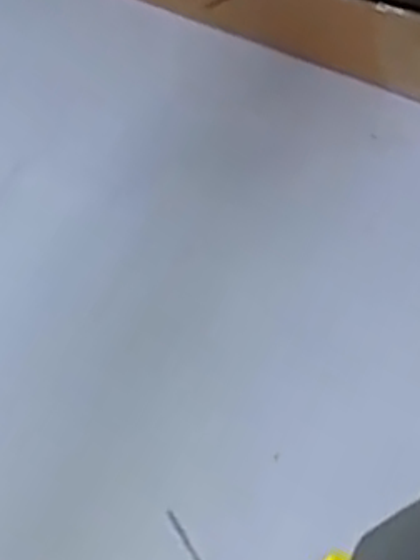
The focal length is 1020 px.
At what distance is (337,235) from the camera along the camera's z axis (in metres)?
0.525

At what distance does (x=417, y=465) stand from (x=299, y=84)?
0.814ft

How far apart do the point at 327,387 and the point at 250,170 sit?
14.0cm

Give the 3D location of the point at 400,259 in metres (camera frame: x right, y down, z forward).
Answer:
(0.096, -0.010, 0.510)

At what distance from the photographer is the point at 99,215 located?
561 mm

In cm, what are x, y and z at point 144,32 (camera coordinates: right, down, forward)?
(-4.3, -15.9, 65.2)

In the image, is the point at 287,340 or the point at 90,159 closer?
the point at 287,340

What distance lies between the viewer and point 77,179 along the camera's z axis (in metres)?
0.588

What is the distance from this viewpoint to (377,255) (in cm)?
51.5

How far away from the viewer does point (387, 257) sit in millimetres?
513

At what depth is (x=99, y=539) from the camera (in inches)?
17.47

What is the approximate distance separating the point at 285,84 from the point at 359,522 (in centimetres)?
26.9

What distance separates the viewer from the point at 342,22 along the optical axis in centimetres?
54.2

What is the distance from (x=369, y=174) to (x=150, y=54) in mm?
179

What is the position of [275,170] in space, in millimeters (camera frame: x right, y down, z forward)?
(36, -59, 553)

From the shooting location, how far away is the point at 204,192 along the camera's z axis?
0.553m

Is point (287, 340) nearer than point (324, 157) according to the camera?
Yes

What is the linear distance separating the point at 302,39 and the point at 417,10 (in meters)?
0.092

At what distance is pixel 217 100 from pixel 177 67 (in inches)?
1.78

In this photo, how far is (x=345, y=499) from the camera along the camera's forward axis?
1.449 ft
